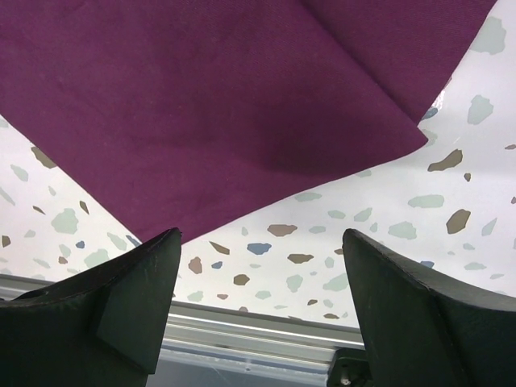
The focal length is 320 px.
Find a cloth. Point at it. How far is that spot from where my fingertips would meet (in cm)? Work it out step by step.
Where the fingertips would meet: at (261, 236), depth ≈ 14.9 cm
Cloth: at (192, 113), depth ≈ 18.3 cm
Forward = object depth − fingertip depth = 18.3 − 14.9 = 3.4 cm
Right of the fingertips ≈ -4.0 cm
Down from the fingertips ≈ -6.7 cm
Straight-line distance = √(forward² + right² + down²) = √(3.4² + (-4.0)² + (-6.7)²) = 8.5 cm
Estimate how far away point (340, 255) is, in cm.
23.4
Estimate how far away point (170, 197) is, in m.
0.221
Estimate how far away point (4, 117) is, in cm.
20.2
